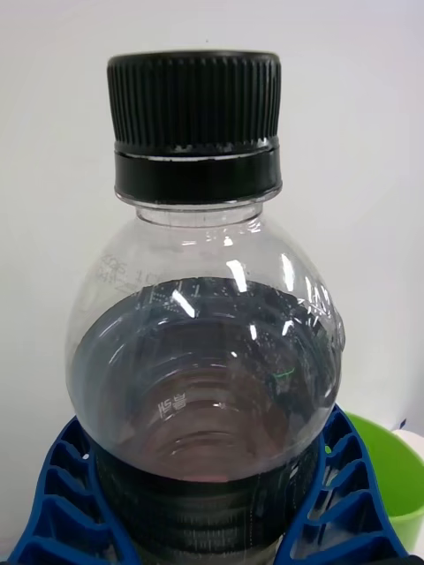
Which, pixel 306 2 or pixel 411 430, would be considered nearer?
pixel 306 2

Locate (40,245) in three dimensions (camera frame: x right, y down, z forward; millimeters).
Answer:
(-147, -33, 298)

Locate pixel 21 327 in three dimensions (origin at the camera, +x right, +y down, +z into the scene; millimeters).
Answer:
(-172, 39, 314)

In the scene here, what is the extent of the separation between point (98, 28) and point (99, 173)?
110 mm

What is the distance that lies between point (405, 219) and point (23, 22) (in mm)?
541

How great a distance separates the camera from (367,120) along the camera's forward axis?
42.5 cm

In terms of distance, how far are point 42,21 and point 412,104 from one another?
0.457 m

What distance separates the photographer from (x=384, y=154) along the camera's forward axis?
46.6 cm

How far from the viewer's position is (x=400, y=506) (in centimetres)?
34.6

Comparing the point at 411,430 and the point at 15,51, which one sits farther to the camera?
the point at 411,430

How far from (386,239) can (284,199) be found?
239 mm

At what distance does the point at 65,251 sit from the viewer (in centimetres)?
30.5

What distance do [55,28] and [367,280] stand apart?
474 millimetres

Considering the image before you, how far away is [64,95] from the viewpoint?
27.4 cm

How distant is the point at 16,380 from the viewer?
326 mm

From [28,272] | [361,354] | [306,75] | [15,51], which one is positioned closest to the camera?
[15,51]

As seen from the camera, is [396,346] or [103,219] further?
[396,346]

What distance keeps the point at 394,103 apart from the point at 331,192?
0.161 metres

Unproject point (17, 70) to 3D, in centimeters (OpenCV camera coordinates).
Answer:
(-14.4, -15.9, 25.6)

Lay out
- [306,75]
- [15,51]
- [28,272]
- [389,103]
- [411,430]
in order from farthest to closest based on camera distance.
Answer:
[411,430]
[389,103]
[306,75]
[28,272]
[15,51]

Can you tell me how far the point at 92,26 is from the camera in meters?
0.269

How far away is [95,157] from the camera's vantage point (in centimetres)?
29.4

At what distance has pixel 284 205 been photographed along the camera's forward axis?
38.1cm
